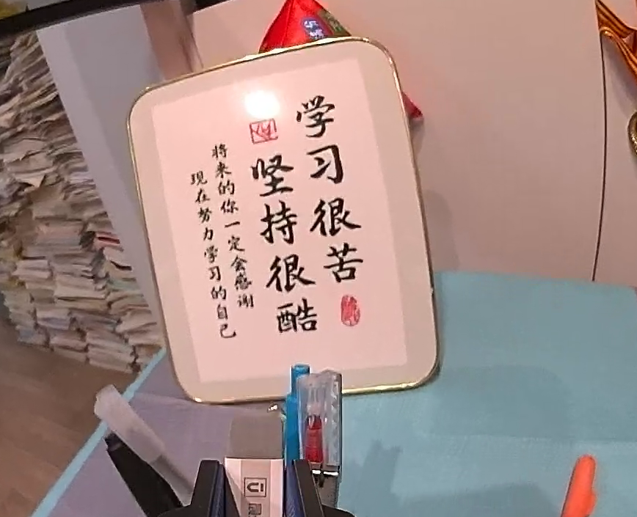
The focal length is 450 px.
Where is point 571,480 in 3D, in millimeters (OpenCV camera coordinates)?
(151, 115, 208)

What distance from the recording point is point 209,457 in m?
0.272

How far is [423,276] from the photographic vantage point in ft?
0.955

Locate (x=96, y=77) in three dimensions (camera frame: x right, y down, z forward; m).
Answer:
(-0.318, -0.293, 0.593)

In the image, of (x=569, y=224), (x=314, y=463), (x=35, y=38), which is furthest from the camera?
(x=35, y=38)

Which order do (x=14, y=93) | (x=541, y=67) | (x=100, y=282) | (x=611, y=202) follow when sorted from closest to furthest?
(x=541, y=67) < (x=611, y=202) < (x=14, y=93) < (x=100, y=282)

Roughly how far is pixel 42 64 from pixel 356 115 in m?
0.760

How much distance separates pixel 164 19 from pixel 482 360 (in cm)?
56.9

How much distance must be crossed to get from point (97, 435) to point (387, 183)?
284 millimetres

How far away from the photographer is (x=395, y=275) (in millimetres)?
293

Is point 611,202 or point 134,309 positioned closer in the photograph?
point 611,202

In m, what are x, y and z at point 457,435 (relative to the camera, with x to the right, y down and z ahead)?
(0.090, 0.106, 0.258)

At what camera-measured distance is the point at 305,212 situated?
0.297 metres

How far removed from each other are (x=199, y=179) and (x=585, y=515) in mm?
318

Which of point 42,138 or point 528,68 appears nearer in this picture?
point 528,68

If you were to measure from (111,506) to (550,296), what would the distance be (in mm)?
387

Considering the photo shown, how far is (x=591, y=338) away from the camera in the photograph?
0.308 metres

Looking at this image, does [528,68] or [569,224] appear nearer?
[528,68]

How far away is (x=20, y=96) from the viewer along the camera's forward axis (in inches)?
31.14

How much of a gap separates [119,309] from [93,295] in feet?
0.313

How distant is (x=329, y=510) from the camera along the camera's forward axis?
89mm

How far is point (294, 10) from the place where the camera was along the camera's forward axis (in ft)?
1.546

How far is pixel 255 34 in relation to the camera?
54.8 cm
